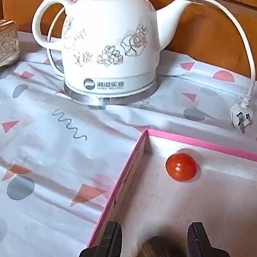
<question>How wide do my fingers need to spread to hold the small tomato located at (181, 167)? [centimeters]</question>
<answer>Approx. 2.9 cm</answer>
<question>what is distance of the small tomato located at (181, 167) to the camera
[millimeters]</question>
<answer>Approx. 229 mm</answer>
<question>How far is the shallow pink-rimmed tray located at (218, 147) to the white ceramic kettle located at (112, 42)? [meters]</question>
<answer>Approx. 0.182 m</answer>
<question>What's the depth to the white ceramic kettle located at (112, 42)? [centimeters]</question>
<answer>Approx. 27.5 cm</answer>
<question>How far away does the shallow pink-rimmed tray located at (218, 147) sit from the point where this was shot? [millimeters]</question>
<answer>Approx. 245 mm</answer>
